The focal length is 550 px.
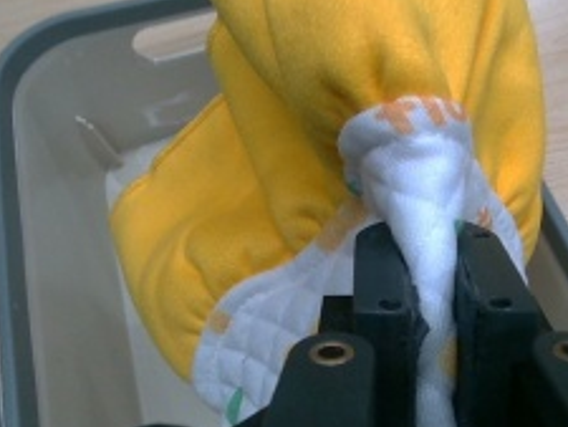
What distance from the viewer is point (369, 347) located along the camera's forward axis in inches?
2.85

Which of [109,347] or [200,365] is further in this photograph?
[109,347]

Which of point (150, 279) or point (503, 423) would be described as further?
point (150, 279)

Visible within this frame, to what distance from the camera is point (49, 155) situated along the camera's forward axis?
0.27 m

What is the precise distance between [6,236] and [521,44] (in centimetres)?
18.6

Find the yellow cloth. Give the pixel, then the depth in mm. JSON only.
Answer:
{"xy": [362, 72], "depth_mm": 92}

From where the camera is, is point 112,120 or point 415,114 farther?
point 112,120

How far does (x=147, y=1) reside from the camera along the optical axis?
264mm

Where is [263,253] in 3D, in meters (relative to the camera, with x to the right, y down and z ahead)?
(-0.005, 0.011, 0.155)

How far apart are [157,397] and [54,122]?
0.458 ft

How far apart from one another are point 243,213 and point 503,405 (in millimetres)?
105

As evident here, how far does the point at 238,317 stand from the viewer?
15.0cm

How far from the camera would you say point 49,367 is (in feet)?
0.68

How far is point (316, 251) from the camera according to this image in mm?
131

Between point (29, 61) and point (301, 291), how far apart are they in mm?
197

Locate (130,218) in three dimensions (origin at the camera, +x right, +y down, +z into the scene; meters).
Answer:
(-0.050, 0.002, 0.192)

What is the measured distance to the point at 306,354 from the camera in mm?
72

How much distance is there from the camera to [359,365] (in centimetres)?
6.9
